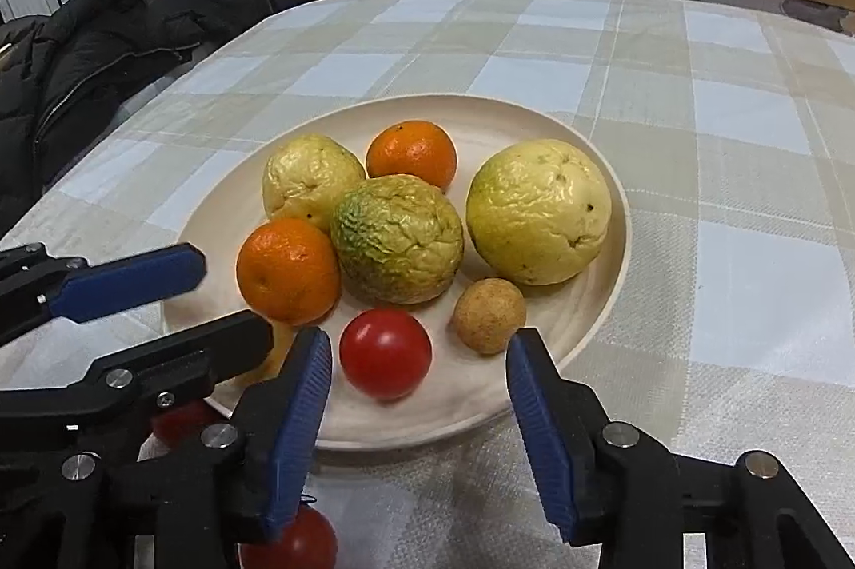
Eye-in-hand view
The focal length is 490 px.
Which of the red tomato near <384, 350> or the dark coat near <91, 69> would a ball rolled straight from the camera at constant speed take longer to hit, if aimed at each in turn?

the dark coat

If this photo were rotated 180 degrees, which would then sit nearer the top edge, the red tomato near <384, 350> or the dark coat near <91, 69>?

the red tomato

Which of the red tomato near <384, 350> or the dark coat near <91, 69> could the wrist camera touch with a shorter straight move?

the red tomato

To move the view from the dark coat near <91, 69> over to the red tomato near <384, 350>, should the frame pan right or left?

right

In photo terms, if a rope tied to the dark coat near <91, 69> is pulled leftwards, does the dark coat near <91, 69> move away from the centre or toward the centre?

away from the centre

